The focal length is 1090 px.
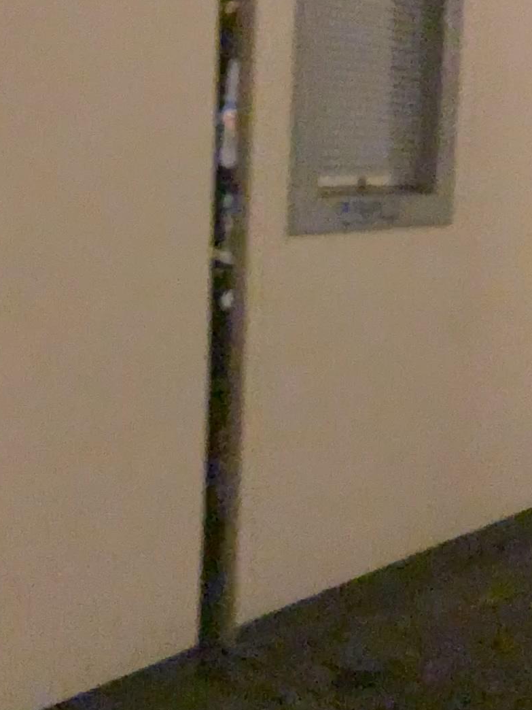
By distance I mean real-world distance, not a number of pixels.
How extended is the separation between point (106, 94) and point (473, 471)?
283 cm

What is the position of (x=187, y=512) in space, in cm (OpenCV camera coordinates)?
(-24, 49, 346)

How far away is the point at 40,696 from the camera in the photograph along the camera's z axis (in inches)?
119

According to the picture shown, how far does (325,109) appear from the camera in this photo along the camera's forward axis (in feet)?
12.3

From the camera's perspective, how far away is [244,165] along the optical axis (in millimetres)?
3362

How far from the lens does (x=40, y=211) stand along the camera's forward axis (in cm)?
274

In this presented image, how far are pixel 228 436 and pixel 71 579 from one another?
0.73m

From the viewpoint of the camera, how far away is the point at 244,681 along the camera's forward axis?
11.3ft

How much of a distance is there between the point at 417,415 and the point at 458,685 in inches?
50.5

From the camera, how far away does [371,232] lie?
159 inches

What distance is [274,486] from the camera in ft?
12.4

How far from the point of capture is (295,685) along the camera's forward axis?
3437 millimetres

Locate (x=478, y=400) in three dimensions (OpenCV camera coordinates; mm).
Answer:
(961, 202, 4972)

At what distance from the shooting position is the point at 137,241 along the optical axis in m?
3.05

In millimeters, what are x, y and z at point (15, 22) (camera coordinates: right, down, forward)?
(-606, -799, 2580)
